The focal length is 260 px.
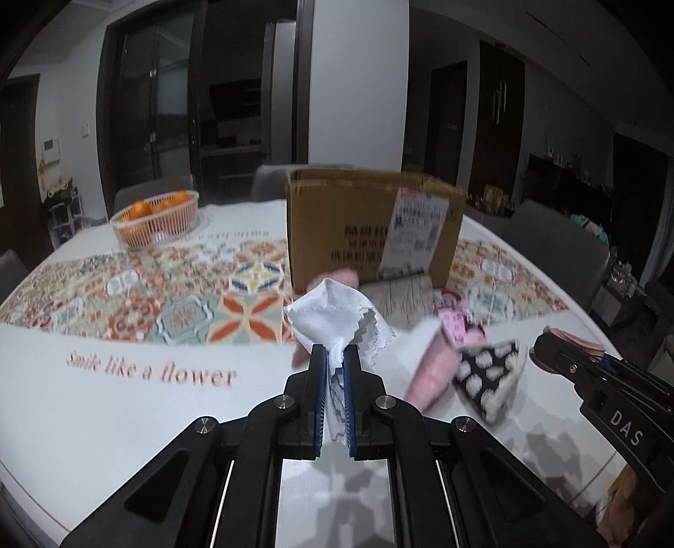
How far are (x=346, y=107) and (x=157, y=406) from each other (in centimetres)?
159.6

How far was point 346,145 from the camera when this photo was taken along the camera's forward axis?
4.554 ft

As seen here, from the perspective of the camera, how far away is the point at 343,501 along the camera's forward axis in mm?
143

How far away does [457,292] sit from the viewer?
14.82 inches

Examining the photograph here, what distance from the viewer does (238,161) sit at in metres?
2.99

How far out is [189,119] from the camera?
1.22 metres

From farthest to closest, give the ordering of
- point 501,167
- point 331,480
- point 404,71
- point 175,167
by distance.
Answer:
point 501,167 → point 175,167 → point 404,71 → point 331,480

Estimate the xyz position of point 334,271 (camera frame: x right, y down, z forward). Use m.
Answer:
(0.001, -0.020, 0.341)

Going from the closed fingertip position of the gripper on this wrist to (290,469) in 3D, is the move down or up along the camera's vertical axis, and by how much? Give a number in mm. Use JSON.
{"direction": "down", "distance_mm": 106}

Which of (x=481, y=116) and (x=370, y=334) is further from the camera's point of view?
(x=481, y=116)

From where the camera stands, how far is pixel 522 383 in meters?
0.23

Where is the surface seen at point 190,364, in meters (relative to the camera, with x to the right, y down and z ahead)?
(-0.155, 0.085, 0.241)

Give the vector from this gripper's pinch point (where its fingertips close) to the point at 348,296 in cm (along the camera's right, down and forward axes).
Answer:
(0.8, -3.0, 0.8)

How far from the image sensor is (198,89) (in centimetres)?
111.7

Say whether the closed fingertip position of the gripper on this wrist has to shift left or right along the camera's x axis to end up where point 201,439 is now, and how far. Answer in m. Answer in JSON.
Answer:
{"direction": "left", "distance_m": 0.036}

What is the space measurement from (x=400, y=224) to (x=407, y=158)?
3669 mm

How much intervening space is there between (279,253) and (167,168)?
160.3 centimetres

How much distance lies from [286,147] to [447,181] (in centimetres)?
219.9

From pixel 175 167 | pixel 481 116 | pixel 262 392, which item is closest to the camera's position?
pixel 262 392

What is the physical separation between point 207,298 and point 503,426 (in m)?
0.40

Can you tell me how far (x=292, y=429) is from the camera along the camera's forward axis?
68 mm

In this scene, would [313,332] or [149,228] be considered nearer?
[313,332]

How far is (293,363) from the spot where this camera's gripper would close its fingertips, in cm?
13.2

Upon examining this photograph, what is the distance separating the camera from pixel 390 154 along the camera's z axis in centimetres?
143.7

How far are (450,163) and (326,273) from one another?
3106mm

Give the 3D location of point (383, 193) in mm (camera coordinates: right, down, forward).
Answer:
(58, -109, 287)

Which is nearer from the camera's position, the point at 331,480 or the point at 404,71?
the point at 331,480
